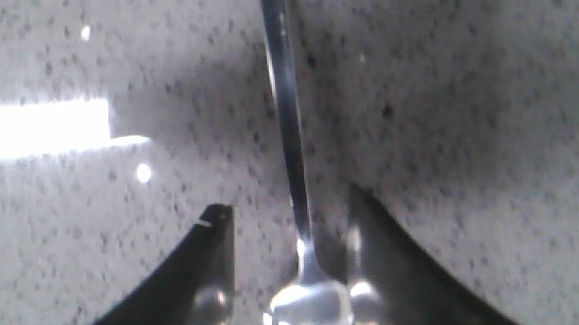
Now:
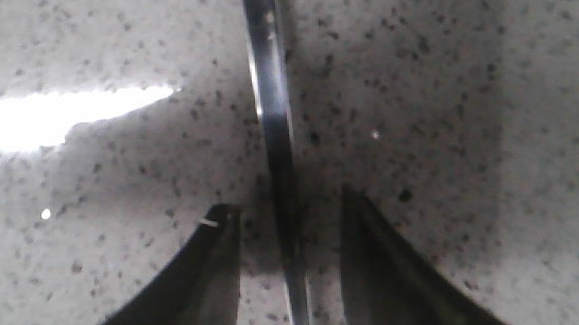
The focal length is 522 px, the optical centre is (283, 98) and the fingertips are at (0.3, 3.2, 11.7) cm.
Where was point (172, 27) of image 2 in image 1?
out of view
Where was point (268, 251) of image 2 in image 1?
[273, 162]
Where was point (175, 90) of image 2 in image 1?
[194, 19]
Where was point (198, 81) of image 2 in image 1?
[213, 11]
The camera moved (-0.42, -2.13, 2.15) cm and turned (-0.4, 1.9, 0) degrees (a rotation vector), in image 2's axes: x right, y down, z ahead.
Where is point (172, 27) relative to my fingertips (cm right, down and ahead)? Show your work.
In image 1: out of view, so can't triangulate
Estimated depth ≈ 12.0 cm
Right of the camera = (x - centre x) * depth / focal length = (172 - 283) * 12.0 / 522 = -2.6 cm
Down from the camera = (y - centre y) * depth / focal length = (27 - 98) * 12.0 / 522 = -1.6 cm
Offset = (right, down, depth) - fingertips = (-2.6, -1.6, 12.0) - (0.3, 3.2, 11.7) = (-2.9, -4.8, 0.3) cm
Is that point where the fingertips would close? no
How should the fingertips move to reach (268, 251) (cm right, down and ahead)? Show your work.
In image 1: (273, 162)
Lens distortion: small
Corrected for the turn = (273, 162) rotated by (0.4, -1.9, 0) degrees = (256, 158)
Parallax in y = 158 - 251 = -93 px
Pixels from centre = 158 - 98 = 60 px
Depth = (focal length * move down - pixels from centre * move ahead) / parallax = (522 * (-2.13) - 60 * 2.15) / (-93) = (-1111.86 - 129) / (-93) = -1240.86 / (-93) = 13.3 cm
Right of the camera = (x - centre x) * depth / focal length = (268 - 283) * 13.3 / 522 = -0.4 cm
Down from the camera = (y - centre y) * depth / focal length = (251 - 98) * 13.3 / 522 = 3.9 cm
Offset = (right, down, depth) - fingertips = (-0.4, 3.9, 13.3) - (0.3, 3.2, 11.7) = (-0.7, 0.7, 1.6) cm
Is that point where the fingertips would close? maybe
